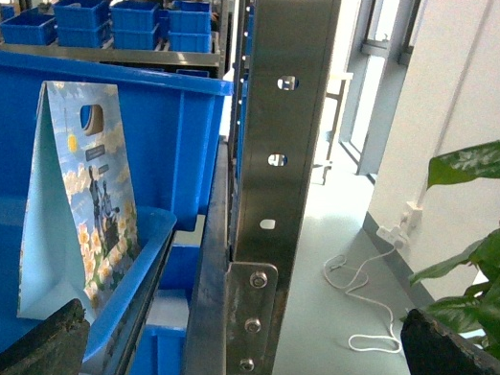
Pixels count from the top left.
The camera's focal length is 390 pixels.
**Question:** How far forward, along the gripper's axis, is the perforated steel post at 280,132 from the tips of the jaws?
A: 33.6 cm
B: 8.6 cm
C: 17.0 cm
D: 66.7 cm
**Answer:** C

**Question:** Relative to my gripper, is the perforated steel post at 280,132 on the left or the right?
A: left
B: right
**Answer:** B

